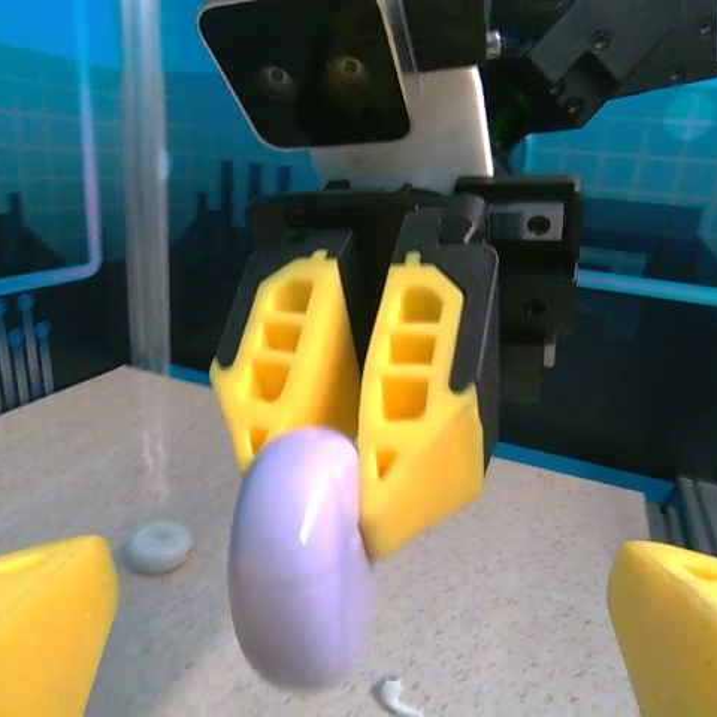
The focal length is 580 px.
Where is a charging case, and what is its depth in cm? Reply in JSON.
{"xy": [300, 560], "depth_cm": 9.5}
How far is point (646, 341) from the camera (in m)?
0.628
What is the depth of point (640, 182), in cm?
58.9
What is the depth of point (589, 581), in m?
0.472
